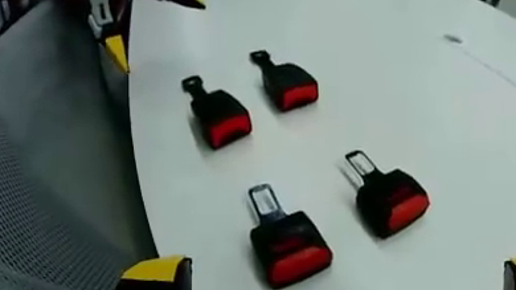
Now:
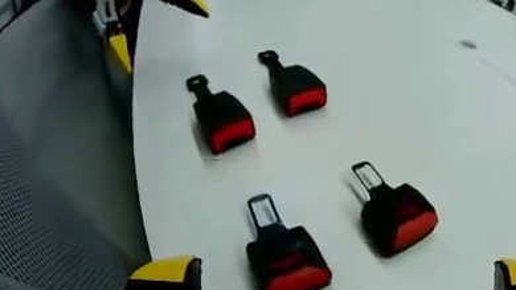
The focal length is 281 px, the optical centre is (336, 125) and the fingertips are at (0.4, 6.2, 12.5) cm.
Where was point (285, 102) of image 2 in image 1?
[278, 98]
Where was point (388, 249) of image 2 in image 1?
[383, 231]
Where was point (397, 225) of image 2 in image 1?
[391, 208]
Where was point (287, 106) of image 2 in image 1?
[281, 102]
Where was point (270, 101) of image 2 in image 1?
[264, 97]
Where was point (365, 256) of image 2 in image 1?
[362, 238]
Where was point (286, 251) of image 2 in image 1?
[288, 236]
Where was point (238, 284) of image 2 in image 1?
[243, 268]
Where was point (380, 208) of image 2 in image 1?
[373, 193]
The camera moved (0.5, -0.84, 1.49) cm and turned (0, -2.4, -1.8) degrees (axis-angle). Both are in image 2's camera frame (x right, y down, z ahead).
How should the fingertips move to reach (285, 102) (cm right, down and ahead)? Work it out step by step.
Same point in image 1: (278, 98)
Lens distortion: small
Without the rotation = (278, 98) rotated by (0, 2.4, 1.8) degrees = (291, 97)
Disparity in x = 291 - 285 = 6 px, too small to triangulate
Depth by eye ≈ 31.1 cm
Right of the camera = (x - centre x) · depth / focal length = (285 - 336) · 31.1 / 281 = -5.6 cm
Down from the camera = (y - centre y) · depth / focal length = (102 - 125) · 31.1 / 281 = -2.5 cm
From the fingertips = (right, down, depth) - fingertips = (-5.6, -2.5, 31.1) - (0.4, 6.2, 12.5) = (-6.0, -8.7, 18.6) cm
If I closed now, would that point be between the fingertips? no
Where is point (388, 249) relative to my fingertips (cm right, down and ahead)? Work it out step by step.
Same point in image 1: (383, 231)
Lens distortion: too large to triangulate
Depth by eye ≈ 20.1 cm
Right of the camera ≈ 4.1 cm
Down from the camera ≈ 9.7 cm
From the fingertips = (right, down, depth) - fingertips = (4.1, 9.7, 20.1) - (0.4, 6.2, 12.5) = (3.7, 3.5, 7.6) cm
If I closed now, would that point be between the fingertips? no
